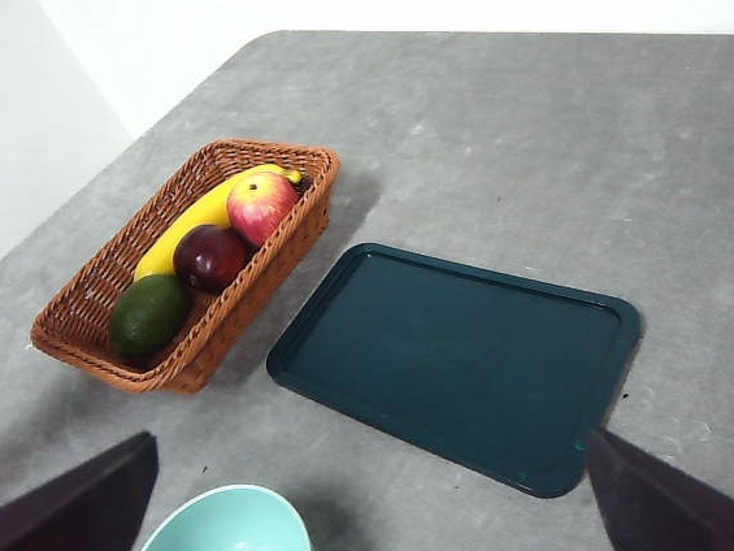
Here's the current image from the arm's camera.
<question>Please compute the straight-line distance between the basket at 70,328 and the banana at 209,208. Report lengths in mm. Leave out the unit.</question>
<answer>172</answer>
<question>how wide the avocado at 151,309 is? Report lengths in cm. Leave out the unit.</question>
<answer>5.7</answer>
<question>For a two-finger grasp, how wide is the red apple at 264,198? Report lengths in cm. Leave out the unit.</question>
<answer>6.7</answer>
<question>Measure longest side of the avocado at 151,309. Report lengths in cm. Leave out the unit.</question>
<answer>8.3</answer>
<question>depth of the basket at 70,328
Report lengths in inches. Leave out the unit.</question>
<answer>21.8</answer>
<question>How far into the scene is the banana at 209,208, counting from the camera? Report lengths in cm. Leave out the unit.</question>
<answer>58.2</answer>
